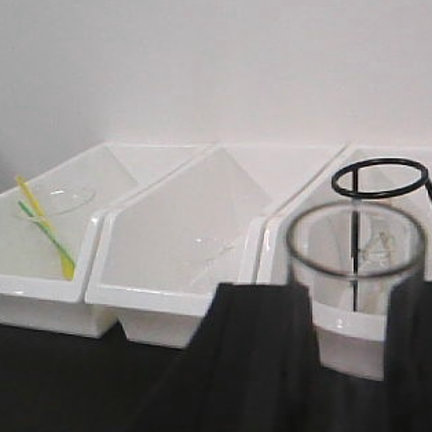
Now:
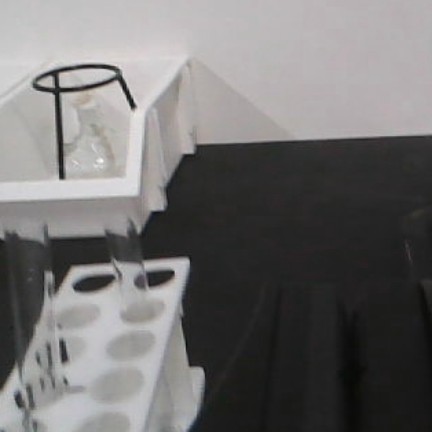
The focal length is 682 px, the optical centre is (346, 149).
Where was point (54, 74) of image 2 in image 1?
[354, 170]
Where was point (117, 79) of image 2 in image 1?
[424, 183]
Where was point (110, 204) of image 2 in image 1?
hidden
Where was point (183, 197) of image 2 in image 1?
out of view
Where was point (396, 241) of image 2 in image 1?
out of view
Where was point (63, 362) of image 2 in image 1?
out of view
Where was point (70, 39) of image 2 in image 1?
[371, 124]
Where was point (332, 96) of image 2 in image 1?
out of view
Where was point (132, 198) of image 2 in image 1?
out of view
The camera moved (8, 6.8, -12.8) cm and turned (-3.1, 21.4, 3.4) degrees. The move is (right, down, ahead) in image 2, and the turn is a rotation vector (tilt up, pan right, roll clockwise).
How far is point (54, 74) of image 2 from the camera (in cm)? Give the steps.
Match in image 1: (354, 170)
Lens distortion: small
Without the rotation = (354, 170) rotated by (3.1, -21.4, -3.4) degrees = (88, 140)
Parallax in y = 140 - 74 = 66 px
Pixels from centre = 140 - 149 = -9 px
Depth = (focal length * move down - pixels from centre * move ahead) / parallax = (682 * 6.8 - (-9) * (-12.8)) / 66 = (4637.6 - 115.2) / 66 = 4522.4 / 66 = 68.5 cm
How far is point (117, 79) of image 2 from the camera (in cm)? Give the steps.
Match in image 1: (424, 183)
Lens distortion: small
Without the rotation = (424, 183) rotated by (3.1, -21.4, -3.4) degrees = (166, 149)
Parallax in y = 149 - 79 = 70 px
Pixels from centre = 149 - 149 = 0 px
Depth = (focal length * move down - pixels from centre * move ahead) / parallax = (682 * 6.8 - 0 * (-12.8)) / 70 = (4637.6 - 0) / 70 = 4637.6 / 70 = 66.3 cm
